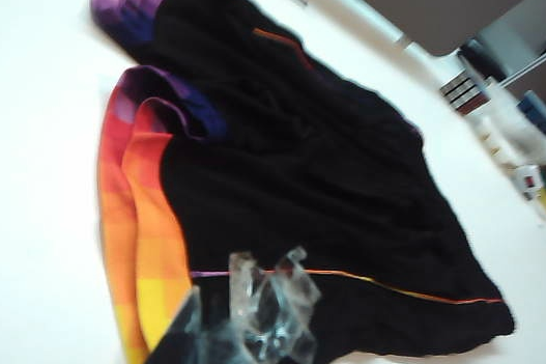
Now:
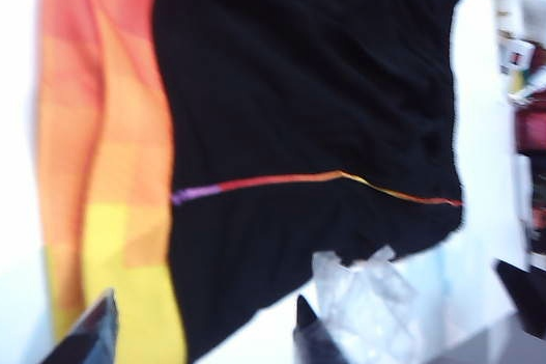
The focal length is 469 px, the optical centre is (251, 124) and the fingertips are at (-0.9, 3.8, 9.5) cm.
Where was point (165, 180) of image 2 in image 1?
[185, 264]
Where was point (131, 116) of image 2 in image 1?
[154, 226]
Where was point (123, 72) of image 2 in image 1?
[146, 203]
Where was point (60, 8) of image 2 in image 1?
[108, 178]
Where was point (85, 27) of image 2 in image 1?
[122, 184]
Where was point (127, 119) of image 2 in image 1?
[153, 228]
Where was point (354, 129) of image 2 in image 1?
[344, 238]
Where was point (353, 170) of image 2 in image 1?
[357, 271]
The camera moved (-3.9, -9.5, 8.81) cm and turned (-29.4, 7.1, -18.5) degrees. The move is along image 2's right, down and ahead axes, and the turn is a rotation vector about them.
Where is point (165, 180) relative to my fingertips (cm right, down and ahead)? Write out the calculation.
In image 1: (185, 264)
Lens distortion: small
With the camera's turn undone = (185, 264) rotated by (29.4, -7.1, 18.5) degrees = (122, -17)
Parallax in y = -17 - 180 = -197 px
Pixels from centre = -17 - 124 = -141 px
Depth = (focal length * move down - pixels from centre * move ahead) / parallax = (469 * (-9.5) - (-141) * 8.81) / (-197) = (-4455.5 - (-1242.21)) / (-197) = -3213.29 / (-197) = 16.3 cm
Right of the camera = (x - centre x) * depth / focal length = (165 - 251) * 16.3 / 469 = -3.0 cm
Down from the camera = (y - centre y) * depth / focal length = (180 - 124) * 16.3 / 469 = 1.9 cm
From the fingertips = (right, down, depth) - fingertips = (-3.0, 1.9, 16.3) - (-0.9, 3.8, 9.5) = (-2.1, -1.9, 6.8) cm
Between the fingers? no
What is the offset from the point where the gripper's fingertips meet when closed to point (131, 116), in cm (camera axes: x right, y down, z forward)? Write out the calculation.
In image 1: (154, 226)
Lens distortion: small
With the camera's turn undone = (154, 226) rotated by (29.4, -7.1, 18.5) degrees = (97, -68)
Parallax in y = -68 - 116 = -184 px
Pixels from centre = -68 - 124 = -192 px
Depth = (focal length * move down - pixels from centre * move ahead) / parallax = (469 * (-9.5) - (-192) * 8.81) / (-184) = (-4455.5 - (-1691.52)) / (-184) = -2763.98 / (-184) = 15.0 cm
Right of the camera = (x - centre x) * depth / focal length = (131 - 251) * 15.0 / 469 = -3.8 cm
Down from the camera = (y - centre y) * depth / focal length = (116 - 124) * 15.0 / 469 = -0.3 cm
From the fingertips = (right, down, depth) - fingertips = (-3.8, -0.3, 15.0) - (-0.9, 3.8, 9.5) = (-2.9, -4.1, 5.5) cm
Between the fingers? no
